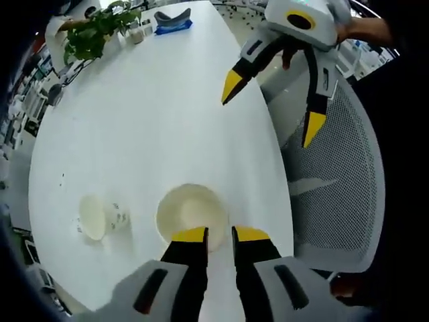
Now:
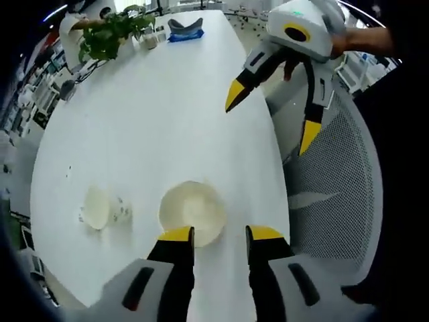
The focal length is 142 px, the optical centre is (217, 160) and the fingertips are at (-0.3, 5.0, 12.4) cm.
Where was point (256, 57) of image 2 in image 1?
[253, 45]
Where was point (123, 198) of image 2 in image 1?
[119, 204]
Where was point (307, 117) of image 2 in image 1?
[310, 107]
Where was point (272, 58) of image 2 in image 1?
[270, 47]
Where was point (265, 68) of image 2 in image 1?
[262, 57]
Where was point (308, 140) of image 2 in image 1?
[312, 132]
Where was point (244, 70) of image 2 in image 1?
[240, 59]
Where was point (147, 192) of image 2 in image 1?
[142, 195]
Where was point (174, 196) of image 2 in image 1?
[171, 200]
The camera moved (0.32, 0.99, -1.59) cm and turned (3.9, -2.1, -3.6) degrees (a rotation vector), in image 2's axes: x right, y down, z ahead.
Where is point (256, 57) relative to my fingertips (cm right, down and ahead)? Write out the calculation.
Match in image 1: (253, 45)
Lens distortion: too large to triangulate
Depth by eye ≈ 14.8 cm
Right of the camera ≈ 5.2 cm
Down from the camera ≈ -13.9 cm
From the fingertips = (right, down, depth) - fingertips = (5.2, -13.9, 14.8) - (-0.3, 5.0, 12.4) = (5.5, -18.9, 2.4) cm
Between the fingers? no
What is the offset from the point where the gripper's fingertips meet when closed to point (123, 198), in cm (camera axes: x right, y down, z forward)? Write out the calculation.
Match in image 1: (119, 204)
Lens distortion: too large to triangulate
Depth by eye ≈ 24.4 cm
Right of the camera ≈ -19.8 cm
Down from the camera ≈ 8.0 cm
From the fingertips = (right, down, depth) - fingertips = (-19.8, 8.0, 24.4) - (-0.3, 5.0, 12.4) = (-19.5, 3.0, 12.0) cm
Between the fingers? no
